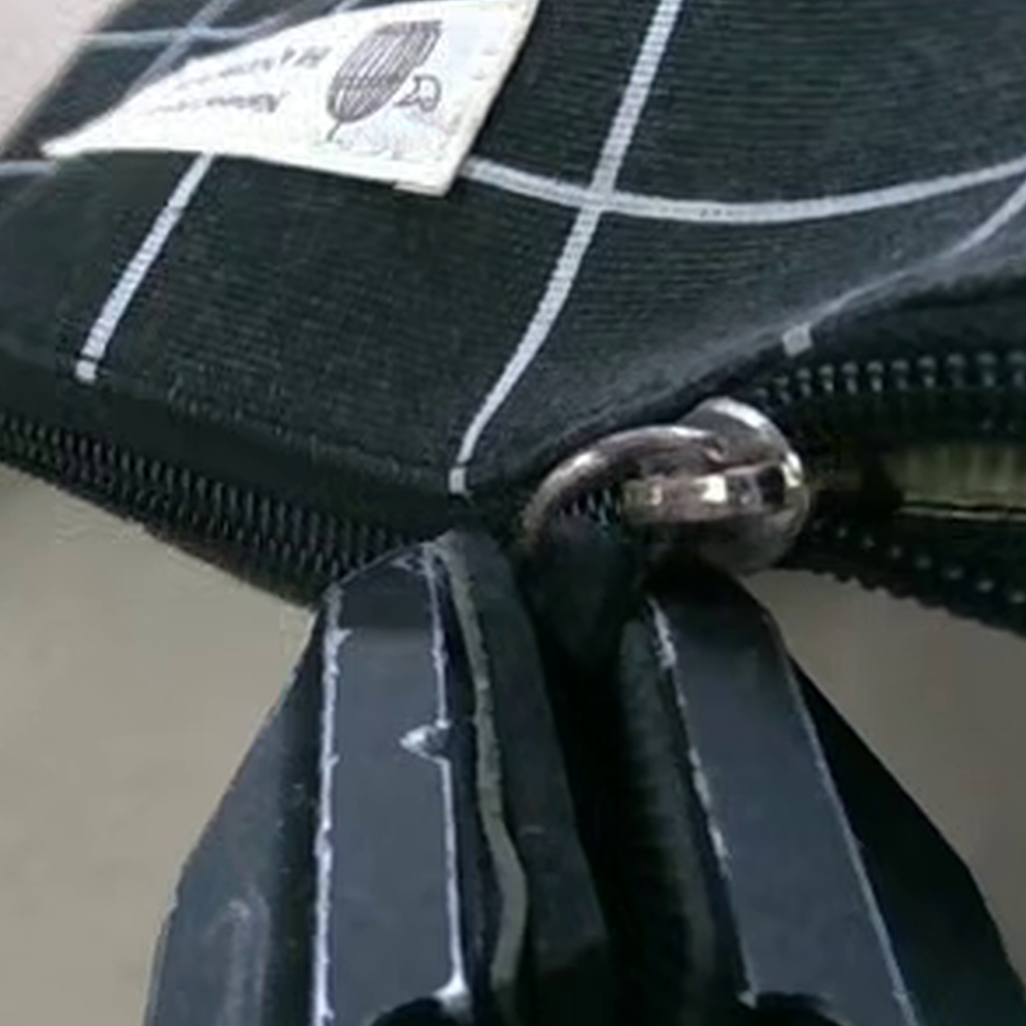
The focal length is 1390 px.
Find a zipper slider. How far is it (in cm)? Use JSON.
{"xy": [716, 484], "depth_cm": 7.6}
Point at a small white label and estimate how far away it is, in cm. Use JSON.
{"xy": [365, 96], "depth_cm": 13.5}
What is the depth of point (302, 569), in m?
0.12
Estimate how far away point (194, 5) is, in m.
0.21
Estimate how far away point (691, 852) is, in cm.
6.1
